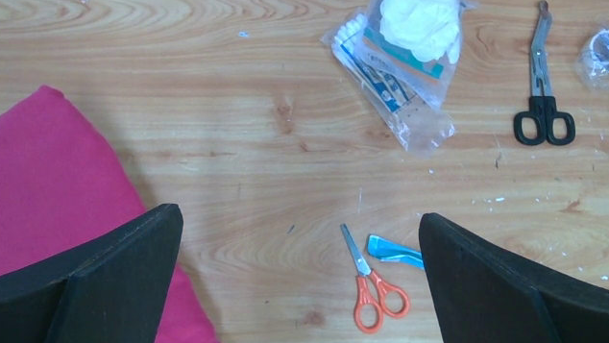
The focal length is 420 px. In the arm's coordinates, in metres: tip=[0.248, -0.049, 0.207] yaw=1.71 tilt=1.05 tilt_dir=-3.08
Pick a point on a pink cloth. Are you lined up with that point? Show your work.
Pink cloth: at (6, 197)
Spot straight below the gripper: (266, 226)
Offset right in the image ≈ -0.171 m
Offset up in the image ≈ 0.013 m
Image right, in the arm's axes = (cos(yaw), sin(yaw)) = (cos(1.71), sin(1.71)) = (-0.139, 0.990)
Image up, in the arm's axes = (-sin(yaw), cos(yaw)) = (-0.990, -0.139)
Move = offset right × image right + offset up × image up = -0.171 × (-0.139, 0.990) + 0.013 × (-0.990, -0.139) = (0.011, -0.171) m
New position = tip + move = (0.248, -0.049) + (0.011, -0.171) = (0.259, -0.220) m
Length of the move = √(0.011² + (-0.171)²) = 0.171 m
Lined up (within 0.02 m)? 0.171 ≥ 0.02, so no
